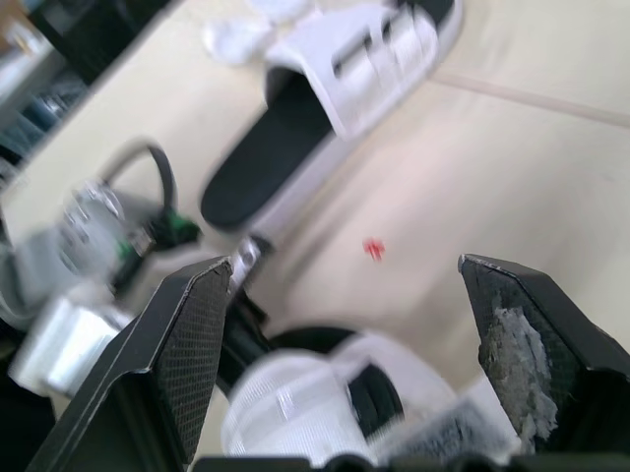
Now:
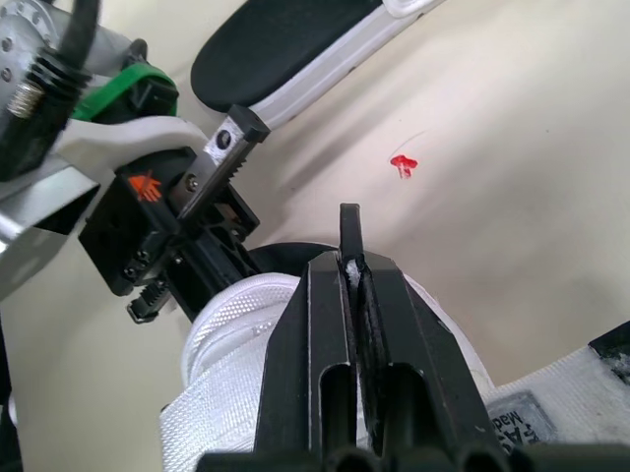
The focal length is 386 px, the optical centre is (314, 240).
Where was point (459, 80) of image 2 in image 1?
[404, 177]
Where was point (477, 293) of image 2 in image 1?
[445, 342]
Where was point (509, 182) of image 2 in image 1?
[453, 250]
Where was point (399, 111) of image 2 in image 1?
[363, 208]
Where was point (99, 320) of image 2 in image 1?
hidden
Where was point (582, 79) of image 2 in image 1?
[491, 164]
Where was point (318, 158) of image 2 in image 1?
[308, 254]
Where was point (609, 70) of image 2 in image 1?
[509, 155]
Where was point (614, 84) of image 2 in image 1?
[514, 165]
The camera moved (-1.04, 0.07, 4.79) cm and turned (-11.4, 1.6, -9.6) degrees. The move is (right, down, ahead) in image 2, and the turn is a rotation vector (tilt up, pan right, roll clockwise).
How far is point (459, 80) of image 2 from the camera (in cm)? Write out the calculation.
In image 1: (404, 177)
Lens distortion: small
Corrected for the turn = (404, 177) rotated by (11.4, -1.6, 9.6) degrees = (413, 112)
Parallax in x = 413 - 459 = -46 px
Pixels from centre = 413 - 314 = 99 px
Depth = (focal length * move right - pixels from centre * move ahead) / parallax = (386 * (-1.04) - 99 * 4.79) / (-46) = (-401.44 - 474.21) / (-46) = -875.65 / (-46) = 19.0 cm
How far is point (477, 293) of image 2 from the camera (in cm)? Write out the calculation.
In image 1: (445, 342)
Lens distortion: small
Corrected for the turn = (445, 342) rotated by (11.4, -1.6, 9.6) degrees = (417, 281)
Parallax in x = 417 - 477 = -60 px
Pixels from centre = 417 - 314 = 103 px
Depth = (focal length * move right - pixels from centre * move ahead) / parallax = (386 * (-1.04) - 103 * 4.79) / (-60) = (-401.44 - 493.37) / (-60) = -894.81 / (-60) = 14.9 cm
